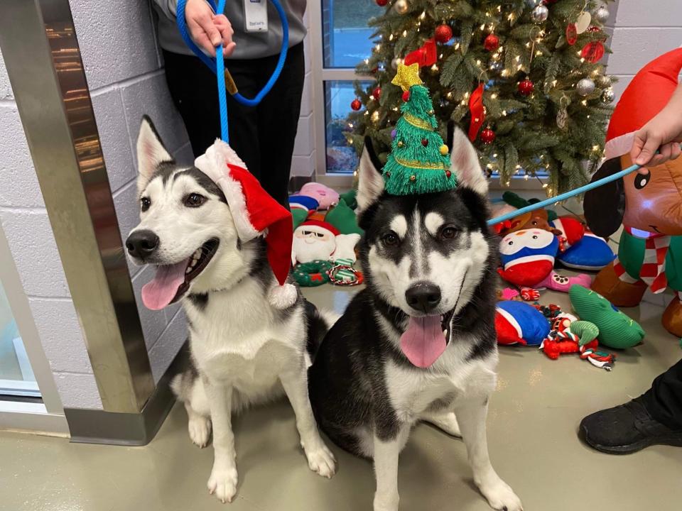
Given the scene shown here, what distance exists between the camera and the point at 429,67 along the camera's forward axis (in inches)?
104

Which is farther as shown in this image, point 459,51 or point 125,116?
point 459,51

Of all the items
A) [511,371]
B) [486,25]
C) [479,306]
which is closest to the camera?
[479,306]

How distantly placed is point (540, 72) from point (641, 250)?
1.17 metres

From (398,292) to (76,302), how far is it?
3.49 ft

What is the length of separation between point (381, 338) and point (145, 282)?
976mm

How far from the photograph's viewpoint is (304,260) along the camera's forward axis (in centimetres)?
286

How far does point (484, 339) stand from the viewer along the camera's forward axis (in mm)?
1256

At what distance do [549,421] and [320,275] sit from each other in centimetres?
138

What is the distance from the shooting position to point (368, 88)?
3055 millimetres

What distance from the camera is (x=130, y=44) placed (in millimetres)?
1620

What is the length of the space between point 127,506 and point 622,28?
13.5 ft

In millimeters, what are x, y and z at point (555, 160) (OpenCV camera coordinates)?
(1264, -560, 2828)

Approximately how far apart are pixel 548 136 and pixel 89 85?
7.64 feet

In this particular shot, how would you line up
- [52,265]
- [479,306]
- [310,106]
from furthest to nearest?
[310,106] → [52,265] → [479,306]

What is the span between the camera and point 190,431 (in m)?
1.75

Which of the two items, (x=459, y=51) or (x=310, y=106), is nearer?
(x=459, y=51)

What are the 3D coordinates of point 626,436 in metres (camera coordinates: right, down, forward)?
(0.97, 0.61, 1.63)

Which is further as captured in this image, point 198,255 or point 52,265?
point 52,265

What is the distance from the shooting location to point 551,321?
7.45ft

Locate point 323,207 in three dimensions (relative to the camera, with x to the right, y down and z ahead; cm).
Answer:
(-13, -36, 363)

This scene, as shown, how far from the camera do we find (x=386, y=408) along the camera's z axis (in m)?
1.23

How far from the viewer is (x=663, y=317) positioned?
228 cm
